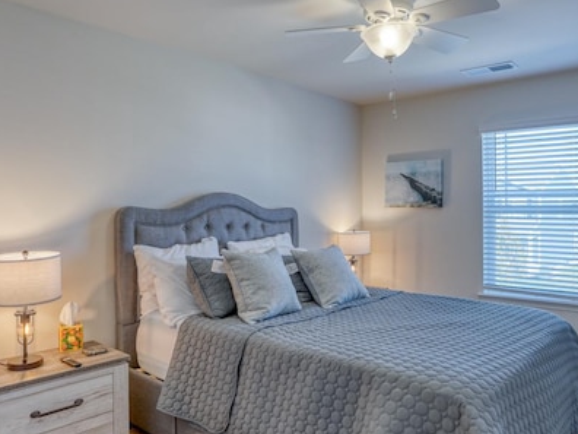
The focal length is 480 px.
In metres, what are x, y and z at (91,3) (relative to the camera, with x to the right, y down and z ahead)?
(-1.09, -1.18, 2.65)

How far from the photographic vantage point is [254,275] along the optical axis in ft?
9.24

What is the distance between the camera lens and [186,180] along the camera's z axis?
3496 mm

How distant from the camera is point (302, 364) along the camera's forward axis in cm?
210

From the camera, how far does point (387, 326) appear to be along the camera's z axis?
2531 mm

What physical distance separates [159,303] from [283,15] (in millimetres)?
1850

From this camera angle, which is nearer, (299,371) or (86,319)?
(299,371)

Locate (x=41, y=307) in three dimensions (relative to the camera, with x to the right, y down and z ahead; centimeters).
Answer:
(-141, 52, 275)

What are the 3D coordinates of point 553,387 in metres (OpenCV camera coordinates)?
(1.24, 0.80, 2.21)

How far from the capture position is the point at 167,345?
2785mm

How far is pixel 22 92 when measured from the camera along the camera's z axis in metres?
2.68

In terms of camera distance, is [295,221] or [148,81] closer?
[148,81]

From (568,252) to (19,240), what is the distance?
400 centimetres

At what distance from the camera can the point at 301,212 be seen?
4.50 metres

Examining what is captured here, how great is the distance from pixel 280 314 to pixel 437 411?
4.16ft

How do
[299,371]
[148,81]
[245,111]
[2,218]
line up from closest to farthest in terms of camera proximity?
[299,371]
[2,218]
[148,81]
[245,111]

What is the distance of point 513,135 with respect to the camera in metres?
4.17

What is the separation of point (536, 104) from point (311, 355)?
3.18 metres

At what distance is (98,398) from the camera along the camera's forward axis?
7.95ft

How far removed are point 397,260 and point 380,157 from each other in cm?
112

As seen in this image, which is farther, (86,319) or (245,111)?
(245,111)

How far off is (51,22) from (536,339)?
317cm

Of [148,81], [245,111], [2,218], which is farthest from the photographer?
[245,111]
